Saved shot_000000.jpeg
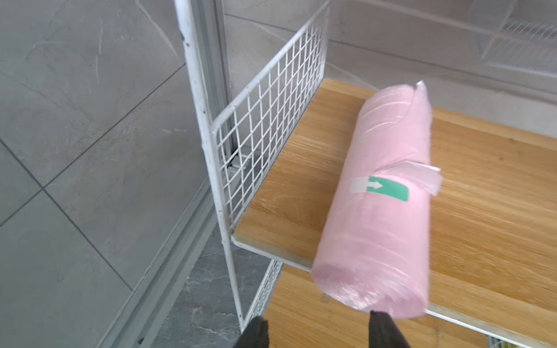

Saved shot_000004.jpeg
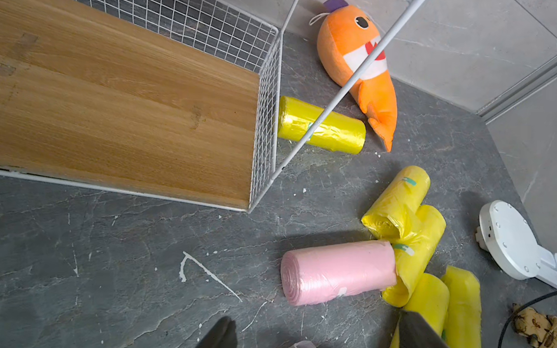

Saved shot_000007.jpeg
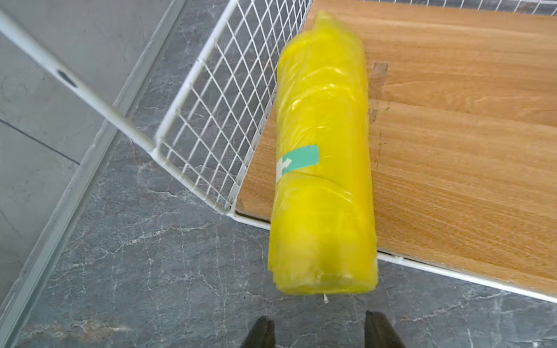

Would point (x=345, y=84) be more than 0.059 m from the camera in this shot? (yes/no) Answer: yes
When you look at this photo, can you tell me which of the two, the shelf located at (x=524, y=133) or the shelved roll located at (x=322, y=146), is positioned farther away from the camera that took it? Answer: the shelf
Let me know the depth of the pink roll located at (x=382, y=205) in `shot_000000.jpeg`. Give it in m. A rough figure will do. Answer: approx. 0.12 m
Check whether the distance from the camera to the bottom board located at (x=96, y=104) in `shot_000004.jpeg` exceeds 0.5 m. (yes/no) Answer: no
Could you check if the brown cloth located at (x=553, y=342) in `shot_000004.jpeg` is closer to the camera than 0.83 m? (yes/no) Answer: yes
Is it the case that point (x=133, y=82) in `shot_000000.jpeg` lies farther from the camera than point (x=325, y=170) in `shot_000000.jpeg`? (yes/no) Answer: yes
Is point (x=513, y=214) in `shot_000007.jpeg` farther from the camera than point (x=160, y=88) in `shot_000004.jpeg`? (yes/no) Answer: no
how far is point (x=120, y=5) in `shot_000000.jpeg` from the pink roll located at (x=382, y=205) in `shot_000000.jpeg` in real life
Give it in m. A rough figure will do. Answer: approx. 0.33 m
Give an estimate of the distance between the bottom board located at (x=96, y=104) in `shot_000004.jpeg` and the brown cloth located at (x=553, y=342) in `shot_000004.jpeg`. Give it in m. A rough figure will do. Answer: approx. 0.70 m
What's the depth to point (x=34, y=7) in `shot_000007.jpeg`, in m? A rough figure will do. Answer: approx. 0.26 m
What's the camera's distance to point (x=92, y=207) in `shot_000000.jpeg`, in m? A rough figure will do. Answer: approx. 0.34 m
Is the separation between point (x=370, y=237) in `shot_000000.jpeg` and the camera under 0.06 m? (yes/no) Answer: no
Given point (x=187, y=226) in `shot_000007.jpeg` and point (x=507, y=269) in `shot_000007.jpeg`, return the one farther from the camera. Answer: point (x=187, y=226) in `shot_000007.jpeg`
